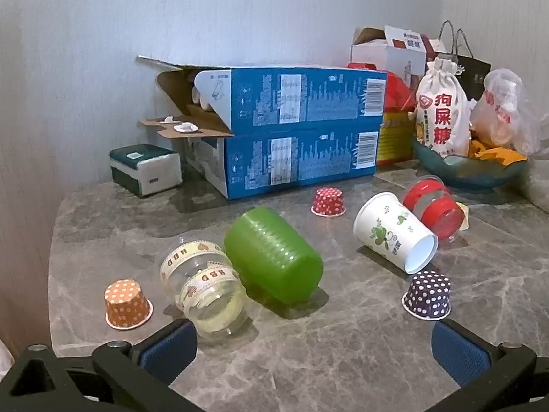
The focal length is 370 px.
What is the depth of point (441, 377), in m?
0.266
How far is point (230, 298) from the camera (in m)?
0.292
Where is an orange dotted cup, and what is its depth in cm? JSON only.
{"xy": [127, 305], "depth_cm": 29.2}
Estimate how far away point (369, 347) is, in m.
0.298
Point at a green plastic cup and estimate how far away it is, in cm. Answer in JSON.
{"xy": [271, 257], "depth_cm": 32.3}
